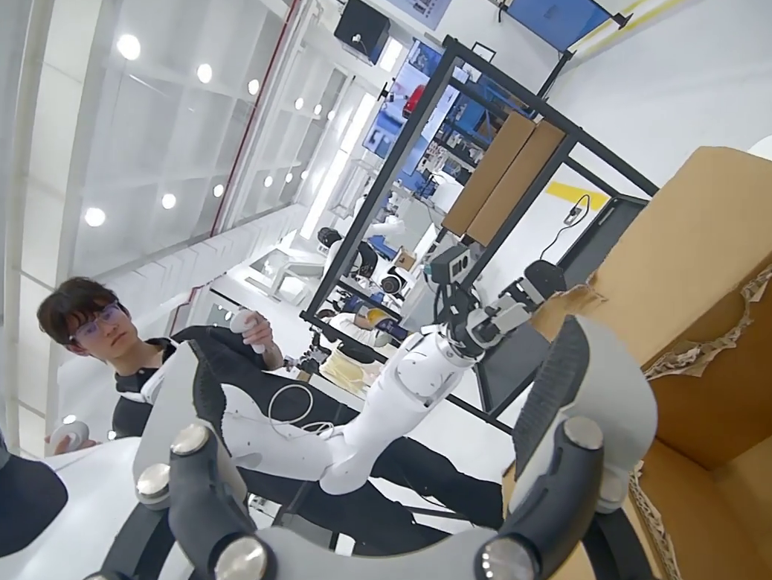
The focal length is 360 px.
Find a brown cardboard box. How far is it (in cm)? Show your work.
Position in the image: (516, 131)
Edges: (452, 232), (524, 117)
Apparent span = √((524 - 452)² + (232 - 117)²) = 136 px
Physical span ≈ 29.9 cm
Distance from the camera = focal length · physical span / apparent span = 360 · 29.9 / 136 = 79.1 cm
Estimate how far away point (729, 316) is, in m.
0.27
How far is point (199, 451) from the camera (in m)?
0.07
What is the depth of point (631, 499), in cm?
24.6
